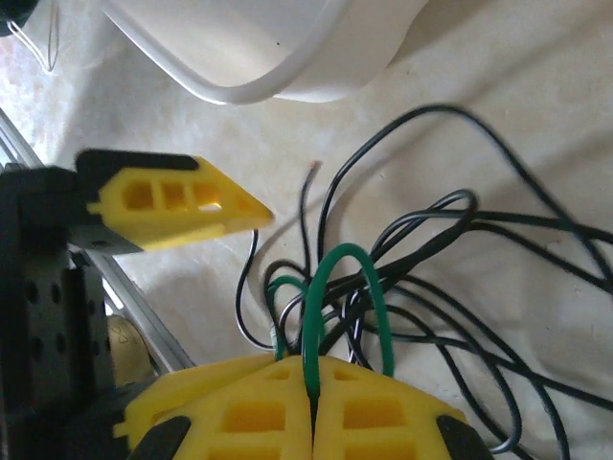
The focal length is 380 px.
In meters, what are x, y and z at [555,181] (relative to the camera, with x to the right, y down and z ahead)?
(0.087, -0.018, 0.131)

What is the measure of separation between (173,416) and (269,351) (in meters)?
0.16

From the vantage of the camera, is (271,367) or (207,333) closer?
(271,367)

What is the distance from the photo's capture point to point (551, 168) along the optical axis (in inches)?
5.15

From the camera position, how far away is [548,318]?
0.14 metres

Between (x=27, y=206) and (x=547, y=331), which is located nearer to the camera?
(x=27, y=206)

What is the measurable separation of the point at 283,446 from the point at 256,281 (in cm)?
16.5

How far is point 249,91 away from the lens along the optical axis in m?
0.12

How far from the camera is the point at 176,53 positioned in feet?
0.49

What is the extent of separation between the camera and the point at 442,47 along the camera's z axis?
0.484 ft

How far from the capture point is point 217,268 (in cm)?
23.8

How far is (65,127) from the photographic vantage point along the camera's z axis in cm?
34.2

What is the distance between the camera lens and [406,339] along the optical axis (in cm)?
16.7

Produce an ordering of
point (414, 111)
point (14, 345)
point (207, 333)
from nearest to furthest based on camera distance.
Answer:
point (14, 345) → point (414, 111) → point (207, 333)

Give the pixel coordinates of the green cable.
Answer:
[344,249]

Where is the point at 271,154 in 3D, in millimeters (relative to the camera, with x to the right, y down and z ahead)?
(-19, -43, 204)

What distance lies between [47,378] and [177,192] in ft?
0.22

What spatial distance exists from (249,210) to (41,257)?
0.224 feet
